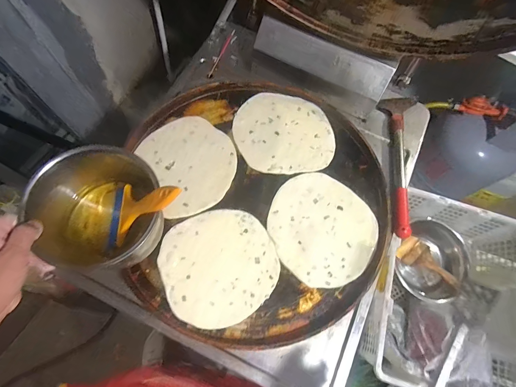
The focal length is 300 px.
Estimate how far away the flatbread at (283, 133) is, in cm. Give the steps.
Edge pixels: (232, 135), (334, 135)
Actual span ≈ 23.4 cm
Apparent span = 334 − 232 = 102 px
Distance = focal length × actual span / apparent span = 300 × 23.4 / 102 = 68.8 cm
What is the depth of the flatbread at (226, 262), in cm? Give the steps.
Edge pixels: (157, 268), (280, 268)
Actual span ≈ 24.3 cm
Apparent span = 280 − 157 = 123 px
Distance = focal length × actual span / apparent span = 300 × 24.3 / 123 = 59.3 cm
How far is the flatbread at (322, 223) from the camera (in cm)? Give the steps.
Edge pixels: (322, 172), (322, 288)
Actual span ≈ 24.1 cm
Apparent span = 288 − 172 = 116 px
Distance = focal length × actual span / apparent span = 300 × 24.1 / 116 = 62.3 cm
